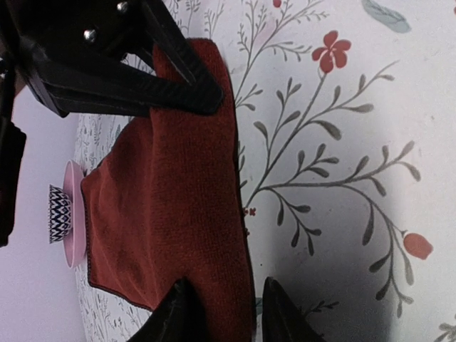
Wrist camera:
The lateral shift required before the jaws line up with the red-brown towel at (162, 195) is 27 mm to the left.
The red-brown towel lies ahead of the gripper tips, along the gripper axis, by 23 mm.
Looking through the wrist camera, the vertical separation between the gripper's forward line and the red-brown towel is 33 mm up.
